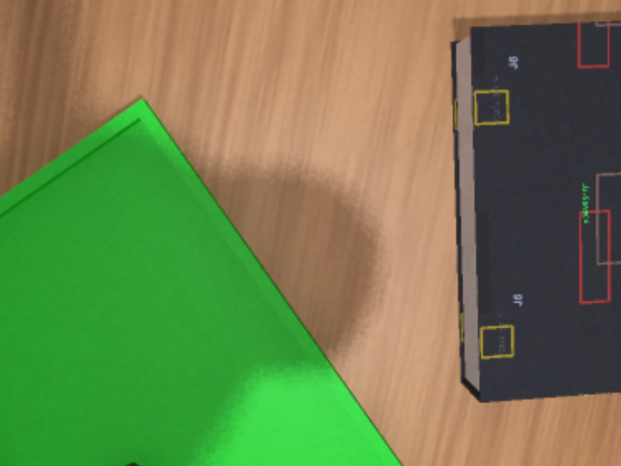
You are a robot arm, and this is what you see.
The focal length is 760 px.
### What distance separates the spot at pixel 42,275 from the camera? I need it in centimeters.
Depth: 32.5cm.

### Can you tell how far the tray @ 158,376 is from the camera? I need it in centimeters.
It's 33.2cm away.

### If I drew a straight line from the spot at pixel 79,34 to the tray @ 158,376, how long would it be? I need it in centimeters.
About 14.9cm, straight-line.

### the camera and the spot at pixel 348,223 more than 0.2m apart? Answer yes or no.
yes

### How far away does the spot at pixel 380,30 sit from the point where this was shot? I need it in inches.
Somewhere near 13.0in.

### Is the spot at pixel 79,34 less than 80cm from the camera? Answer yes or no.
yes

